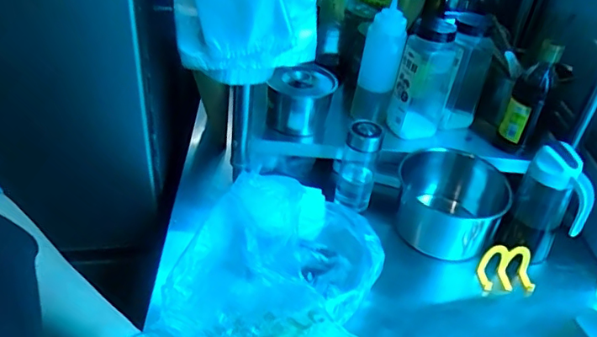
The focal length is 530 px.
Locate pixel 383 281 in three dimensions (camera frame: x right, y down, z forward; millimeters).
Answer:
(126, 169, 795)

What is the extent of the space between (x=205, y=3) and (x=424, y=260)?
0.503m

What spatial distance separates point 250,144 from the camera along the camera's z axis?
92.3 cm

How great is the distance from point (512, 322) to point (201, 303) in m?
0.457

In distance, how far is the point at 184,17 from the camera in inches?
27.02

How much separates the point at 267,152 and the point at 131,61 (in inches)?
11.09

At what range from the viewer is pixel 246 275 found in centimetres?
62.6

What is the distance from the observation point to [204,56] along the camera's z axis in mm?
703

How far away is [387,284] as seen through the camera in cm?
80.1

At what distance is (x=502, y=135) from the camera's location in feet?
3.084

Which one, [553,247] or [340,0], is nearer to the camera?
[553,247]

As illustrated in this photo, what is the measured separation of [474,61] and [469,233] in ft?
0.986

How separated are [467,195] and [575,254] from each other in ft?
0.646

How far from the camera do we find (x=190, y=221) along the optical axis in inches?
33.37

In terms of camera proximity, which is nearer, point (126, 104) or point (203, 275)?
point (203, 275)

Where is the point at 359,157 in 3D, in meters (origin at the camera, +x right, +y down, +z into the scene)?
(0.103, -0.018, 0.894)

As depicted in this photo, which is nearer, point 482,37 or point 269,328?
point 269,328

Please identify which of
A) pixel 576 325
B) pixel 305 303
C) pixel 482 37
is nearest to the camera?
pixel 305 303

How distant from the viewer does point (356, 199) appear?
932mm

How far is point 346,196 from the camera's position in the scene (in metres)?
0.938

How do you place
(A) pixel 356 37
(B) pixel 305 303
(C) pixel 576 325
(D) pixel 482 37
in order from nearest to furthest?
(B) pixel 305 303 → (C) pixel 576 325 → (D) pixel 482 37 → (A) pixel 356 37

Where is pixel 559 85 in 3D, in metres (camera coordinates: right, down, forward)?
(0.477, -0.151, 0.971)

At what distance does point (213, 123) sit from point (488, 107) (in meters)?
0.567
